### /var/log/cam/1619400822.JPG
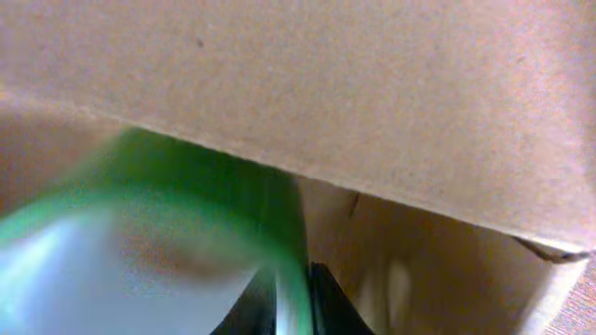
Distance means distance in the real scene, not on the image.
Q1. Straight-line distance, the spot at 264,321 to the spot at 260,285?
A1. Around 1.3 cm, point to point.

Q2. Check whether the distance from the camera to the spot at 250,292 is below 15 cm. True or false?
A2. true

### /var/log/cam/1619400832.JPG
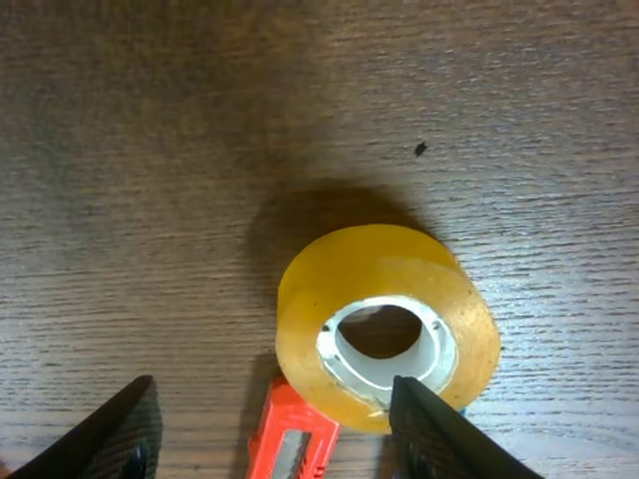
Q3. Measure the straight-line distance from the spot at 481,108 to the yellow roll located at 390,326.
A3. Around 6.3 cm, point to point.

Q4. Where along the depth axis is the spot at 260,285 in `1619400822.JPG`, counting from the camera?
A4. Maybe 7.6 cm.

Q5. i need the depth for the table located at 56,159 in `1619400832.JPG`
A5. Estimated at 10.1 cm.

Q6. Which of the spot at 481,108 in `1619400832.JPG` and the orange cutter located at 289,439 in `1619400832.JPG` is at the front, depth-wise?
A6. The spot at 481,108 in `1619400832.JPG`.

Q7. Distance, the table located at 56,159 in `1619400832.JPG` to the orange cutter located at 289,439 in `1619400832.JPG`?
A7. Estimated: 10.9 cm.

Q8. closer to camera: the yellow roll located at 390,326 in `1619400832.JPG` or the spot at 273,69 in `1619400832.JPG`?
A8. I'd say the spot at 273,69 in `1619400832.JPG`.

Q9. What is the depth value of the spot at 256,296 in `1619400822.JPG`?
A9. Close to 7.0 cm.

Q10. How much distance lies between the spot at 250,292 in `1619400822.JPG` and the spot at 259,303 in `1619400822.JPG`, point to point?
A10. Approximately 0.5 cm.

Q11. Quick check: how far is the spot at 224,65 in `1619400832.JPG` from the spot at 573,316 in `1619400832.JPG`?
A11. That's roughly 11.8 cm.

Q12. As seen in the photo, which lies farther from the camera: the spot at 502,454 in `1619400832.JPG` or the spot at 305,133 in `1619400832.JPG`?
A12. The spot at 305,133 in `1619400832.JPG`.

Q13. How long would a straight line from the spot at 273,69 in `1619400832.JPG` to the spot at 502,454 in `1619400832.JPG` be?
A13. approx 8.4 cm

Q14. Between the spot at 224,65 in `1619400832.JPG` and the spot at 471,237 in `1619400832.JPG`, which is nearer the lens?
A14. The nearer one is the spot at 224,65 in `1619400832.JPG`.

